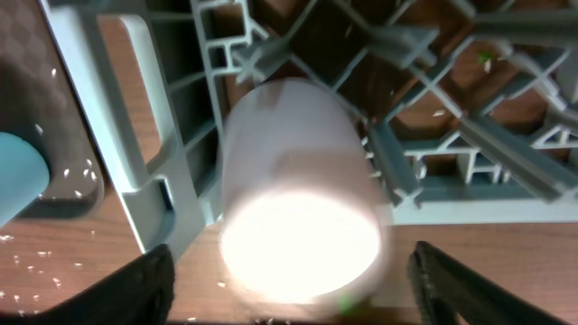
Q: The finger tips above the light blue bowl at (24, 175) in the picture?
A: No.
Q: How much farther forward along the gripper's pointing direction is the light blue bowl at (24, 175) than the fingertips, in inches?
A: Something like 4.6 inches.
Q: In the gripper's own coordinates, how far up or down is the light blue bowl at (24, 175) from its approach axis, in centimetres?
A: In the gripper frame, the vertical correction needed to align with the light blue bowl at (24, 175) is 2.7 centimetres down.
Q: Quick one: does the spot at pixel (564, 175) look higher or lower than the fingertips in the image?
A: In the image, the spot at pixel (564, 175) appears higher than the fingertips.
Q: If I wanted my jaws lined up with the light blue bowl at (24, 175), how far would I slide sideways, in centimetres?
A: Roughly 19.2 centimetres to the left for the light blue bowl at (24, 175).
